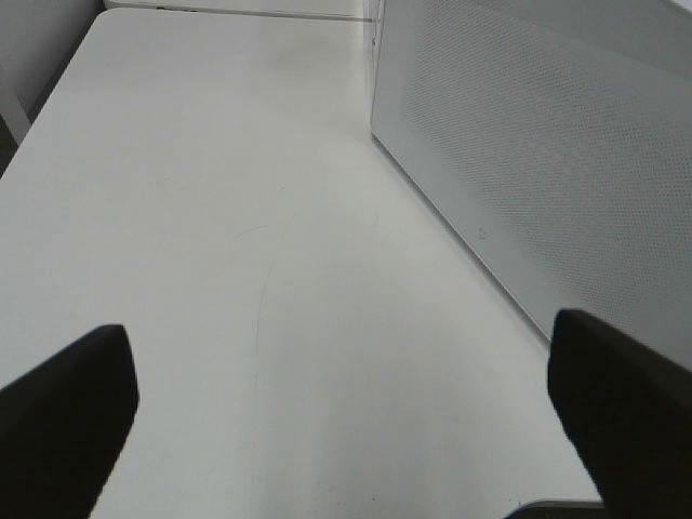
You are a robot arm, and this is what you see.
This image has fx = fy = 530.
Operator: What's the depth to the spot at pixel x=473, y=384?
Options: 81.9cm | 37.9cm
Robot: 37.9cm
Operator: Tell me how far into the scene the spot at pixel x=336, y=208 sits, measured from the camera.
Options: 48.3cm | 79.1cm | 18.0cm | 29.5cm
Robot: 48.3cm
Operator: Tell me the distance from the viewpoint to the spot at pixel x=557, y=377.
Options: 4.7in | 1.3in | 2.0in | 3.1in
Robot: 4.7in
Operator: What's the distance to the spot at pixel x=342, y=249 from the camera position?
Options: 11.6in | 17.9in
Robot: 17.9in
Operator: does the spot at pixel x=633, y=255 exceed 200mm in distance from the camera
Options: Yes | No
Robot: Yes
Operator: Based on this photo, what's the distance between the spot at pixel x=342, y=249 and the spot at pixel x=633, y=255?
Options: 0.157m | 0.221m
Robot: 0.221m
